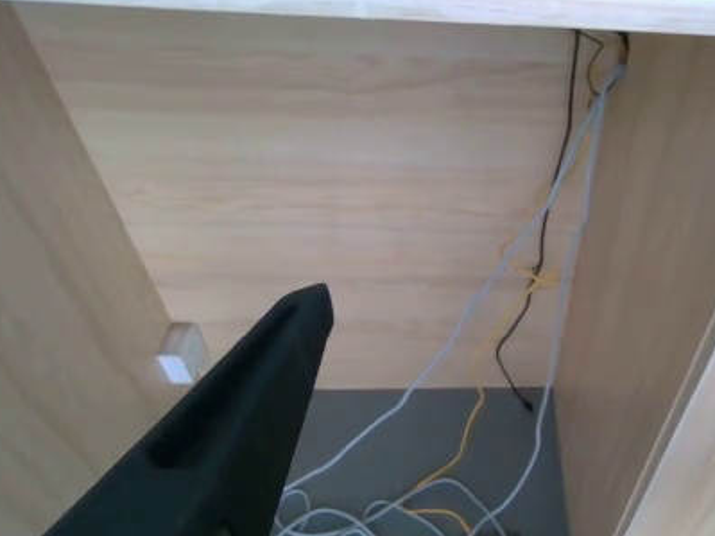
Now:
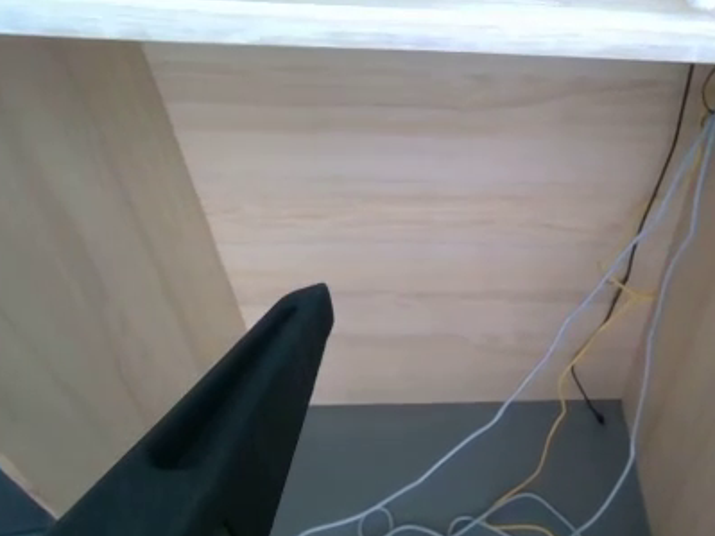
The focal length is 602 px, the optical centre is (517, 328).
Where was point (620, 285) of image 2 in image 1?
[530, 271]
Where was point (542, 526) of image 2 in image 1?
[452, 510]
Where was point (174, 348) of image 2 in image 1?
[62, 325]
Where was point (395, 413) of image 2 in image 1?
[322, 397]
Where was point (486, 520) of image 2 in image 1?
[402, 504]
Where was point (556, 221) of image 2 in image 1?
[462, 205]
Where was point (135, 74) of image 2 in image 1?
[10, 49]
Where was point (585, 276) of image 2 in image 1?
[498, 262]
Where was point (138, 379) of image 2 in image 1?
[11, 353]
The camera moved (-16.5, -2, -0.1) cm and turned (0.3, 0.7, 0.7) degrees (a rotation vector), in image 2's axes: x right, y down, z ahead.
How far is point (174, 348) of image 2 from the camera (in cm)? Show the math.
Same point in image 1: (62, 325)
Lens distortion: small
Corrected for the turn = (62, 325) rotated by (-0.3, -0.7, -0.7) degrees = (50, 334)
Shift in x = 50 - 174 = -124 px
Pixels from centre = 50 - 517 = -467 px
Depth = (focal length * move right - pixels from centre * move ahead) / shift = (602 * (-16.5) - (-467) * (-0.1)) / (-124) = (-9933 - 46.7) / (-124) = -9979.7 / (-124) = 80.5 cm
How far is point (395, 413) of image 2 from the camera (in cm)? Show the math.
Same point in image 1: (322, 397)
Lens distortion: small
Corrected for the turn = (322, 397) rotated by (-0.3, -0.7, -0.7) degrees = (315, 403)
Shift in x = 315 - 395 = -80 px
Pixels from centre = 315 - 517 = -202 px
Depth = (focal length * move right - pixels from centre * move ahead) / shift = (602 * (-16.5) - (-202) * (-0.1)) / (-80) = (-9933 - 20.2) / (-80) = -9953.2 / (-80) = 124.4 cm
